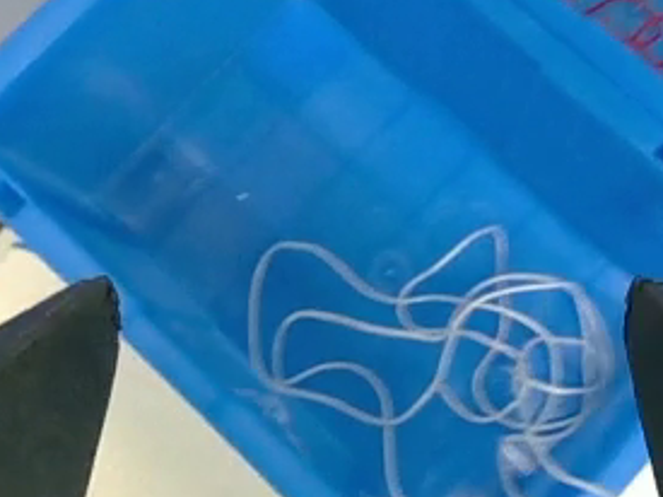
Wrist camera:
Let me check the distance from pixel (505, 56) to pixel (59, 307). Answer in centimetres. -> About 19.8 cm
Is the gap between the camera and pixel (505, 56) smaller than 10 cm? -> Nope
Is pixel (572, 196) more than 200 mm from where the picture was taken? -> Yep
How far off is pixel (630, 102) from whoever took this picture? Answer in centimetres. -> About 27.3 cm
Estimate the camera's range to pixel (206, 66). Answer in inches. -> About 15.0 in
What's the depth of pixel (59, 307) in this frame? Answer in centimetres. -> About 13.1 cm
